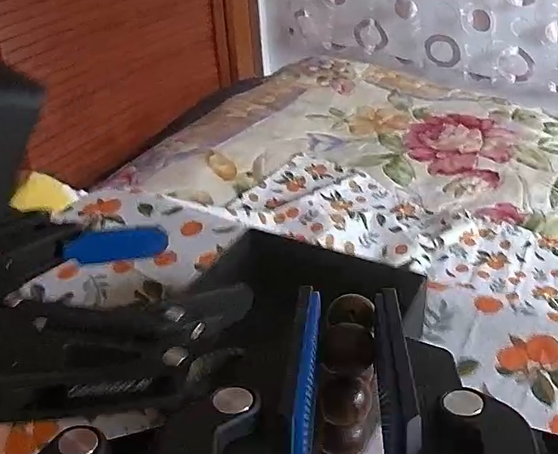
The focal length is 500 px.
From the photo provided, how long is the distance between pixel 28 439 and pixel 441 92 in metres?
1.33

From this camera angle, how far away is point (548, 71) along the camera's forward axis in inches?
68.71

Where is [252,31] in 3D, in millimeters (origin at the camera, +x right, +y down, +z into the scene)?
(-142, -930, 2282)

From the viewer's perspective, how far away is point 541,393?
0.851 ft

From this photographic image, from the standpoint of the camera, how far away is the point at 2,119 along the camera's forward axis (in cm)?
12.0

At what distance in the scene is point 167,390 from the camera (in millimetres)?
164

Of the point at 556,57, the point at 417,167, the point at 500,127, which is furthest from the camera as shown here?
the point at 556,57

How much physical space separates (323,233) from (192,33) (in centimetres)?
77.8

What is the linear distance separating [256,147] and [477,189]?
47.0cm

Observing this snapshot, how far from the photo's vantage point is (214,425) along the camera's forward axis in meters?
0.08

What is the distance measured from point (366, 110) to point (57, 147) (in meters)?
0.76

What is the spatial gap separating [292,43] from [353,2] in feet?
1.27

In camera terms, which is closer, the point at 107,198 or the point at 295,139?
the point at 107,198

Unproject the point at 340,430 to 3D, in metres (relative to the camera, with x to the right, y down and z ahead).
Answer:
(0.014, 0.053, 0.122)

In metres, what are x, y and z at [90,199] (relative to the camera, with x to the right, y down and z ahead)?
(-0.201, -0.026, 0.508)

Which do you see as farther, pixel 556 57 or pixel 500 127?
pixel 556 57

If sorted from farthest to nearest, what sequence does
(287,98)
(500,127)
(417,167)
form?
(287,98), (500,127), (417,167)

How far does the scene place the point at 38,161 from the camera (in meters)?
0.95

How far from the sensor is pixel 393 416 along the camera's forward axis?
0.08 meters

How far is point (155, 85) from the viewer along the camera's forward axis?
1.19 metres

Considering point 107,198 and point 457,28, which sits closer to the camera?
point 107,198

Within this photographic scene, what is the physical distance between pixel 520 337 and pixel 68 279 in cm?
35.4

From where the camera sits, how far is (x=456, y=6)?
1809 millimetres
